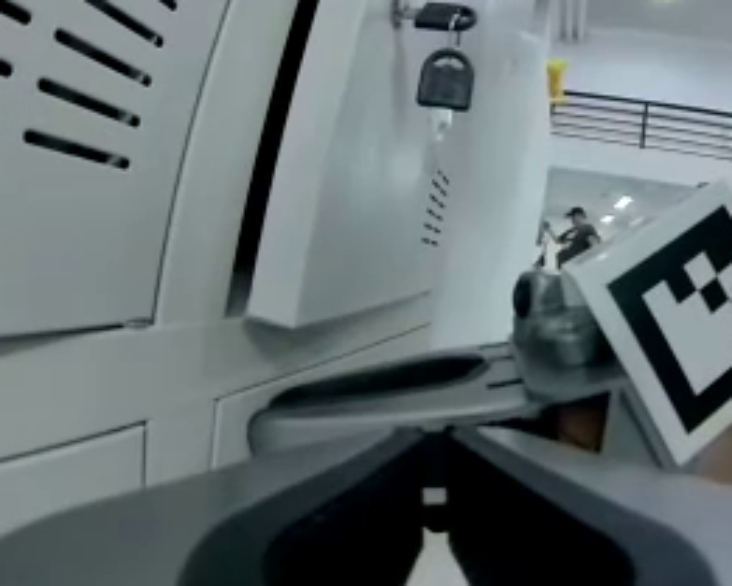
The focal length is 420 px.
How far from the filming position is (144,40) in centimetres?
9.3

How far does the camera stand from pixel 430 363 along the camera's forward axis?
18.8cm

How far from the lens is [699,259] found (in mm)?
100

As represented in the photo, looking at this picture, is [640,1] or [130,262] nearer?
[130,262]

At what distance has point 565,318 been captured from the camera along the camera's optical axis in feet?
0.46

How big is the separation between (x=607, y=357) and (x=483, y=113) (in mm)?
403

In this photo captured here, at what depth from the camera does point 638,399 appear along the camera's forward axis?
0.10m

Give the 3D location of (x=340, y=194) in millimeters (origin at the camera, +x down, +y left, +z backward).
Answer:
(-37, 10, -161)

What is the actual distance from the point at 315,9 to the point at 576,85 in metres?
6.56

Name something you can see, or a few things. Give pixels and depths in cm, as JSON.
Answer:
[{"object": "small key", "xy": [444, 79], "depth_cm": 15.0}]

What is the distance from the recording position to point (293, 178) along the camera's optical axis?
0.14 metres

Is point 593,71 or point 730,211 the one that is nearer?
point 730,211

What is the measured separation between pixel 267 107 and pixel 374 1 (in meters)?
0.06

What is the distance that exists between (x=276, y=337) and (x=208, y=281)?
5.0 centimetres

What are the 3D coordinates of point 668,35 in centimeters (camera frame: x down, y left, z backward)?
(-367.6, -429.0, -446.5)

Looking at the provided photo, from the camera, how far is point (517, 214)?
1.548 feet

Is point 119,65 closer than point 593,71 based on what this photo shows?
Yes

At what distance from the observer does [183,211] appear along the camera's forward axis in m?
0.12
